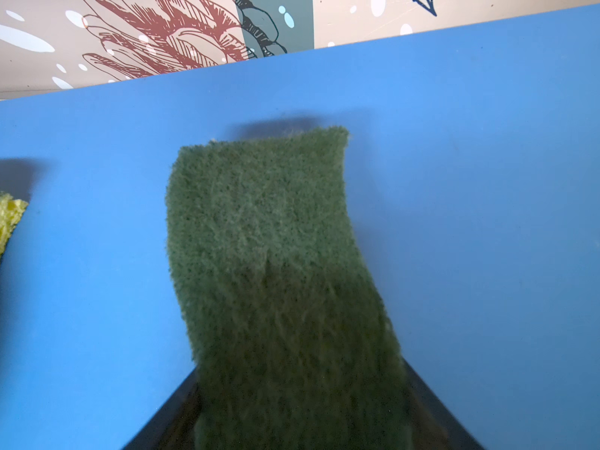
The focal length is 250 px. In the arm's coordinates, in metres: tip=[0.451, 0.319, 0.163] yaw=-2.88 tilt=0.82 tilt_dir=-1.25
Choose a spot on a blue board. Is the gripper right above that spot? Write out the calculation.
Blue board: at (489, 195)
Where the gripper would land: (300, 362)
Gap right in the picture ≈ 0.088 m
Gap up in the picture ≈ 0.065 m
Picture right, in the arm's axes = (cos(yaw), sin(yaw)) = (cos(-2.88), sin(-2.88)) = (-0.966, -0.259)
Picture up, in the arm's axes = (-sin(yaw), cos(yaw)) = (0.259, -0.966)
Move = gap right × picture right + gap up × picture up = 0.088 × (-0.966, -0.259) + 0.065 × (0.259, -0.966) = (-0.068, -0.086) m
Target = tip + move = (0.451, 0.319) + (-0.068, -0.086) = (0.383, 0.233) m
Distance to move = √((-0.068)² + (-0.086)²) = 0.110 m
Lined up (within 0.02 m)? 0.110 ≥ 0.02, so no
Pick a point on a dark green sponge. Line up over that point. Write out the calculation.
Dark green sponge: at (274, 273)
Where the gripper would land: (300, 362)
Gap right in the picture ≈ -0.006 m
Gap up in the picture ≈ 0.028 m
Picture right, in the arm's axes = (cos(yaw), sin(yaw)) = (cos(-2.88), sin(-2.88)) = (-0.966, -0.259)
Picture up, in the arm's axes = (-sin(yaw), cos(yaw)) = (0.259, -0.966)
Move = gap right × picture right + gap up × picture up = -0.006 × (-0.966, -0.259) + 0.028 × (0.259, -0.966) = (0.013, -0.025) m
Target = tip + move = (0.451, 0.319) + (0.013, -0.025) = (0.464, 0.294) m
Distance to move = √(0.013² + (-0.025)²) = 0.028 m
Lined up before the move (within 0.02 m)? 0.028 ≥ 0.02, so no
